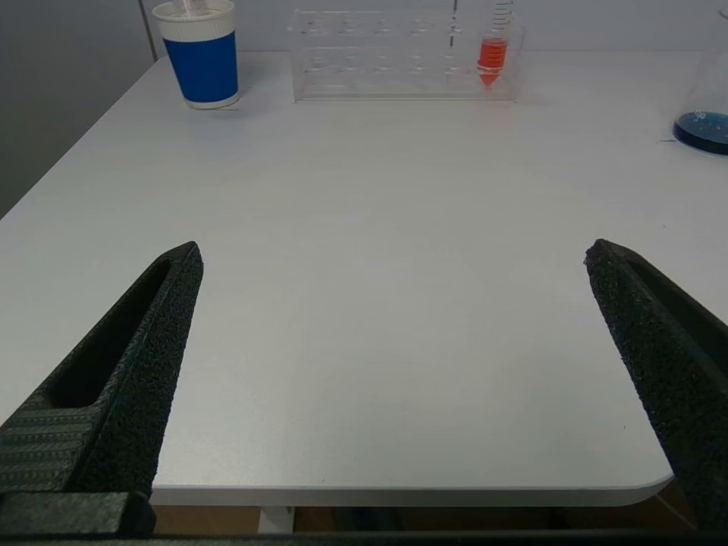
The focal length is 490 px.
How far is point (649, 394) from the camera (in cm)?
9.4
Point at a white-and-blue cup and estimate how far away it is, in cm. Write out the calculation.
Position in the image: (198, 35)
Edges: (169, 56), (235, 53)
Size in pixels = √((235 − 169)² + (56 − 53)²) = 66 px
Actual size ≈ 6.4 cm
Distance = focal length × actual size / size in pixels = 490 × 6.4 / 66 = 47.5 cm
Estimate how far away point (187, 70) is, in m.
0.489
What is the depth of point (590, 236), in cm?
34.0
